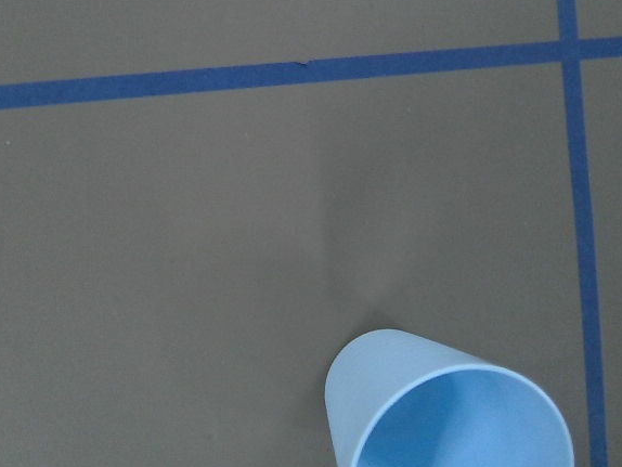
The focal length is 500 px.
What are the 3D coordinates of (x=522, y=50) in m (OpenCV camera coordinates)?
(0.103, -0.089, 0.245)

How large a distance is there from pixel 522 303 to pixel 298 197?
0.412ft

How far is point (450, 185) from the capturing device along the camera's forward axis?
24.3 cm

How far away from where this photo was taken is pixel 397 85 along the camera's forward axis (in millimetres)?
235

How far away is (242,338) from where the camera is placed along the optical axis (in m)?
0.230

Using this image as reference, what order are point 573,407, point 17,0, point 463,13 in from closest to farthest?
point 17,0, point 463,13, point 573,407

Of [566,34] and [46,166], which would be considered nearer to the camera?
[46,166]

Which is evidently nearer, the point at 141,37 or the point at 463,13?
the point at 141,37

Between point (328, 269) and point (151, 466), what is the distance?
0.394 feet

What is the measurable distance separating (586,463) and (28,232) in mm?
296

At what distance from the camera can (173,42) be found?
0.708 feet

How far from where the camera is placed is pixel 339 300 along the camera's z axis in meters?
0.237

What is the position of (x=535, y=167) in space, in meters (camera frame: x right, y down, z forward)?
(0.111, -0.033, 0.251)

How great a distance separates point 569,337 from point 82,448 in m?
0.240

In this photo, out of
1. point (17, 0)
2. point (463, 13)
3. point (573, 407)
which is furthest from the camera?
point (573, 407)

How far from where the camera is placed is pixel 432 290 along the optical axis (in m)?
0.245

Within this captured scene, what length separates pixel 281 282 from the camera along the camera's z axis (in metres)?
0.232

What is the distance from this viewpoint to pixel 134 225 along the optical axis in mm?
218

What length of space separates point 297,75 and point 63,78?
100 mm

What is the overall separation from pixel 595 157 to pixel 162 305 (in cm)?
22.4

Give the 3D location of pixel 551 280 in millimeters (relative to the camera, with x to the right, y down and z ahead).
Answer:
(121, 24, 257)

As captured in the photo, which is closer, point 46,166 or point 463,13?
point 46,166

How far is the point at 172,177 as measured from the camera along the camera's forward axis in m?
0.220
